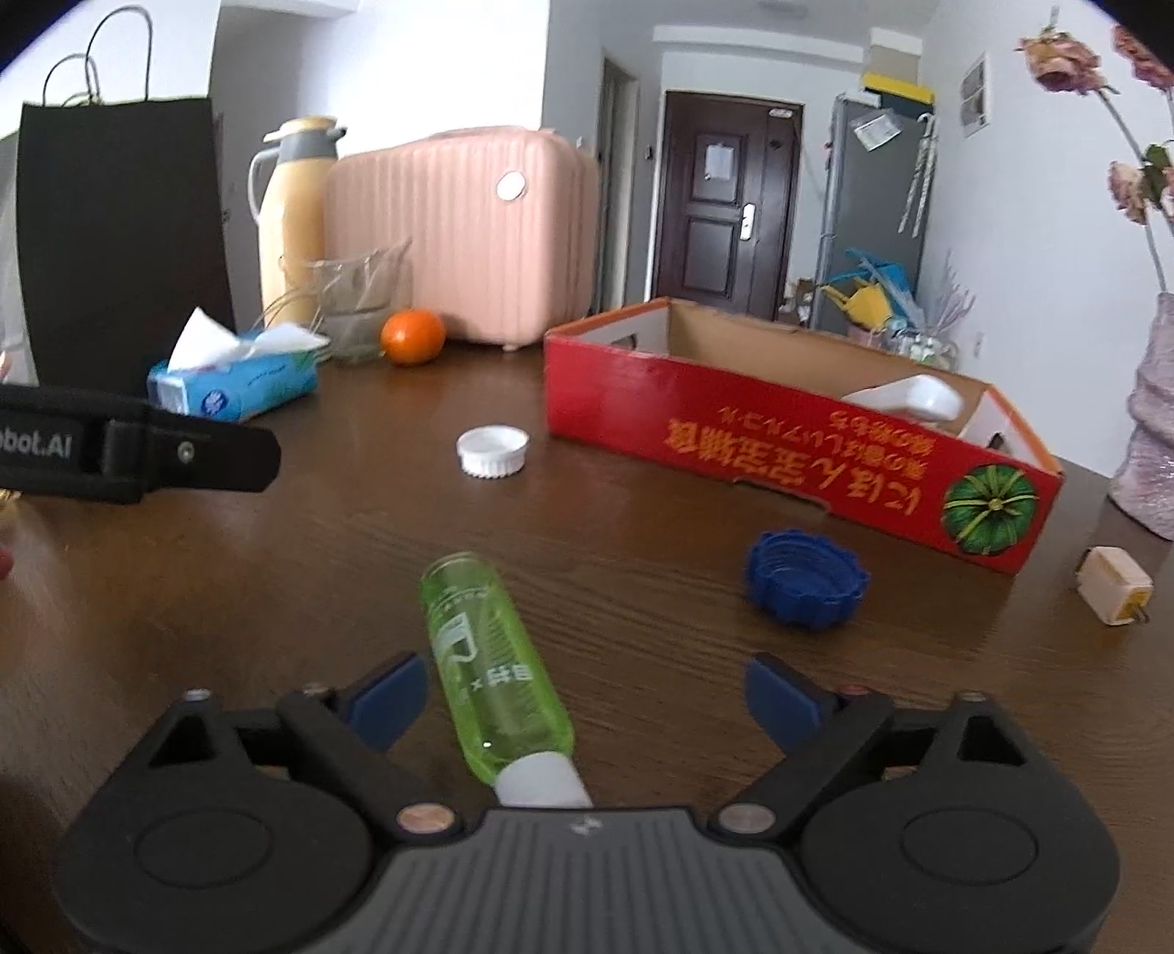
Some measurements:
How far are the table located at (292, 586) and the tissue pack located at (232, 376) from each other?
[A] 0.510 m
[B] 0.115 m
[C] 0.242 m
[C] 0.242 m
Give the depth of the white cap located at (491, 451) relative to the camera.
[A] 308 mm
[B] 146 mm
[A] 308 mm
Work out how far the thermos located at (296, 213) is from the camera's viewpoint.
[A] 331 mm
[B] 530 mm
[B] 530 mm
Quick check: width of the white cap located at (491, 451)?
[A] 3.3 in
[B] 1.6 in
[B] 1.6 in
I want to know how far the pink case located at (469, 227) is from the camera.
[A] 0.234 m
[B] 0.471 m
[B] 0.471 m
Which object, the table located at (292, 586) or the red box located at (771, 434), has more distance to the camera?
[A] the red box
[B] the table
[A] the red box
